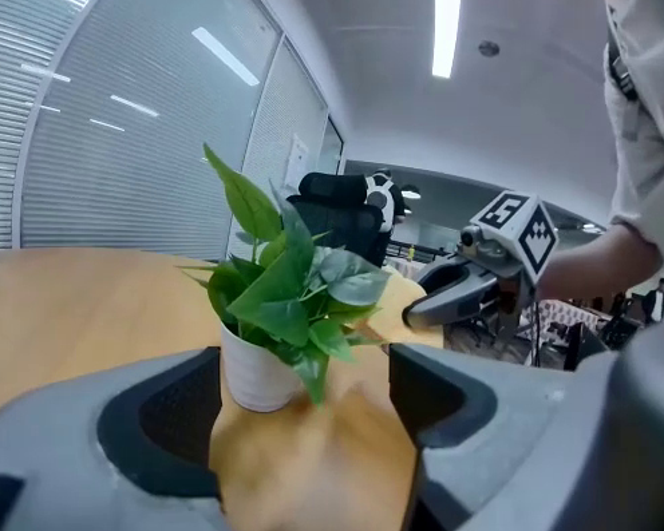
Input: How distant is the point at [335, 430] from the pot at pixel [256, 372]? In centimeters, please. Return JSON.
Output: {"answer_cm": 11.6}
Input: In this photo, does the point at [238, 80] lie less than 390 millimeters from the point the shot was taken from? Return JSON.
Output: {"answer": false}
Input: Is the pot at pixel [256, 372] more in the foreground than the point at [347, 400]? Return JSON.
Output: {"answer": true}
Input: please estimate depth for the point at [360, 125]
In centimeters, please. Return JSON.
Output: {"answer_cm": 300.5}
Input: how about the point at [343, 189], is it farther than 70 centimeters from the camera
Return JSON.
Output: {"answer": true}
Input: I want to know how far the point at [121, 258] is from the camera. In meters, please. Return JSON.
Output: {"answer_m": 0.401}
